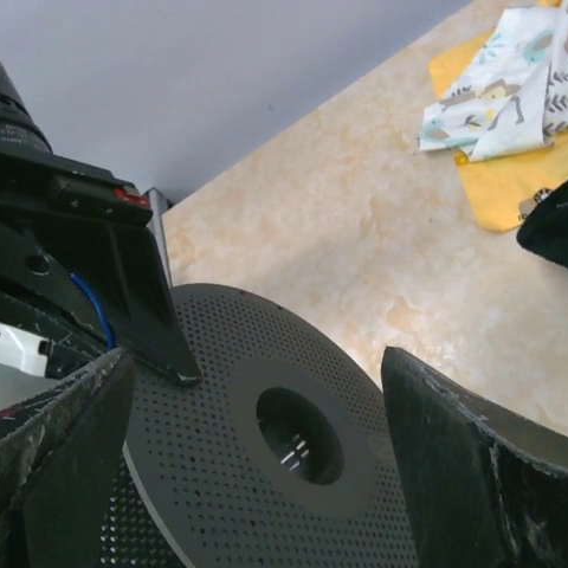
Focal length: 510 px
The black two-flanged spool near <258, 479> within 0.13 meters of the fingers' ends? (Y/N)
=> Y.
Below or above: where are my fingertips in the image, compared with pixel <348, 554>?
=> Above.
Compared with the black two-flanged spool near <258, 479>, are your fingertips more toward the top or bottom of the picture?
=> Top.
